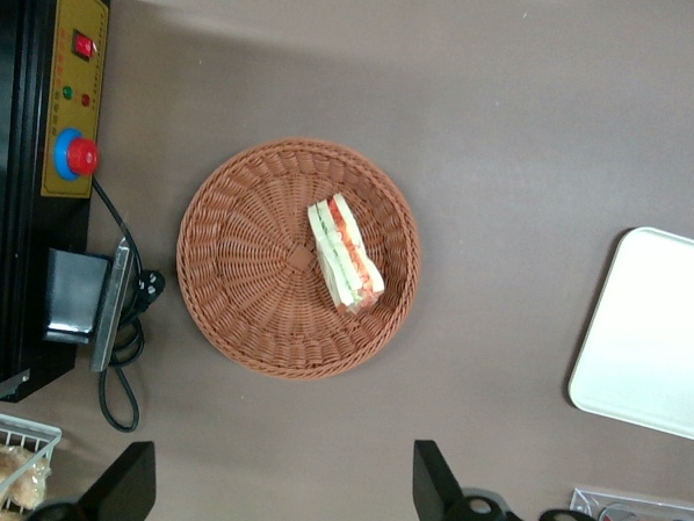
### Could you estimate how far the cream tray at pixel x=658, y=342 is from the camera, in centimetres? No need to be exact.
61 centimetres

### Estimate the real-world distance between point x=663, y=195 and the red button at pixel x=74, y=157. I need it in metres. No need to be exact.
0.72 metres

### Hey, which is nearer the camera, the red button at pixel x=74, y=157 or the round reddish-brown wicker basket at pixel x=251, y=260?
the red button

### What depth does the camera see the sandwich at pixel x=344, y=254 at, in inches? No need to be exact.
21 inches

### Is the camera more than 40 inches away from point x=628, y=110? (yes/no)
no

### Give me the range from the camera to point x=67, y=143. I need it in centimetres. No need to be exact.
48 centimetres

